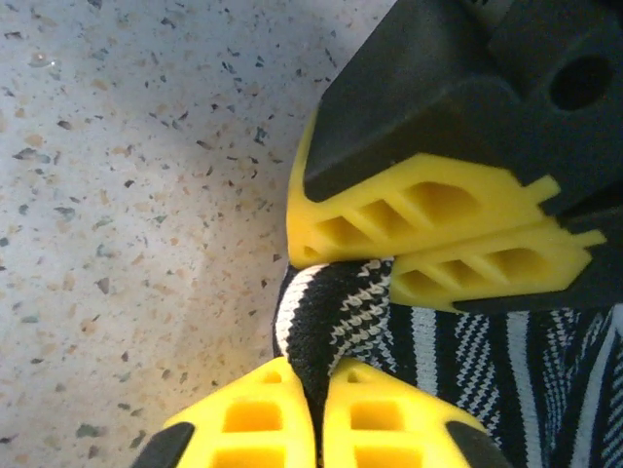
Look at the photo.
(1) Okay, how far behind the point at (447, 215) does the point at (565, 421) sit? Give it in metres. Round it. Leave out the unit.
Solution: 0.09
(2) Depth to the point at (257, 30), please. Give it in metres. Round it. Leave out the unit.
Solution: 0.12
(3) i need the depth for the point at (184, 262)
Give it in metres. Round it. Leave out the unit.
Solution: 0.10
(4) The point at (201, 417) is how far from the camera? Give it in metres. Round it. Leave out the unit.
Solution: 0.06
(5) which is nearer, the point at (527, 360) or the point at (309, 313)
Solution: point at (309, 313)
